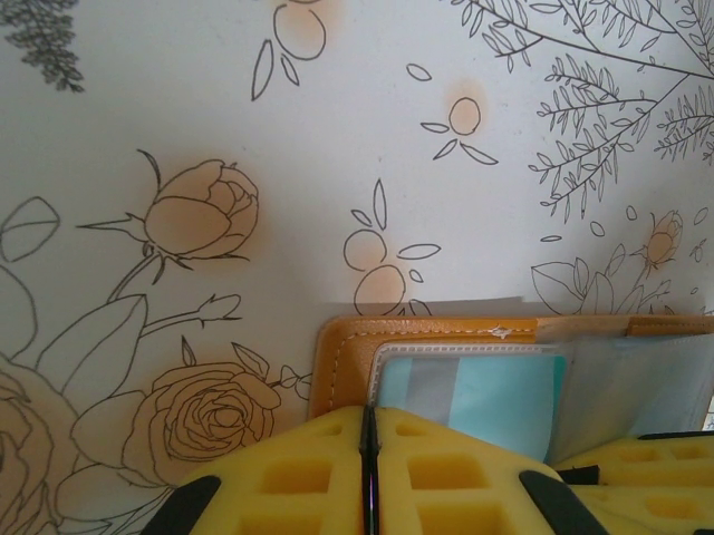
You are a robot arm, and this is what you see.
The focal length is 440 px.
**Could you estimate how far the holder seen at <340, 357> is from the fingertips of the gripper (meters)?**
The holder seen at <340, 357> is 0.02 meters away.

